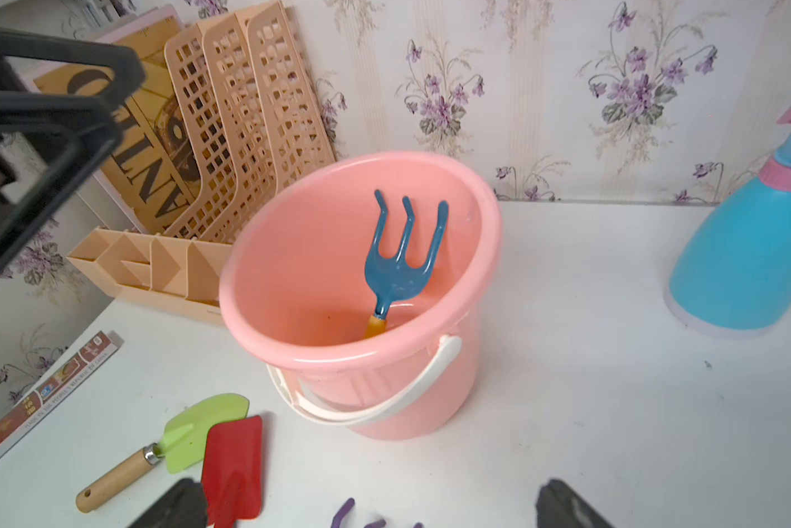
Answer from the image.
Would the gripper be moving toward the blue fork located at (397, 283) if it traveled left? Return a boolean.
false
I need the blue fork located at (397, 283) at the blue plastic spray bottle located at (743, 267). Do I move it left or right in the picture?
right
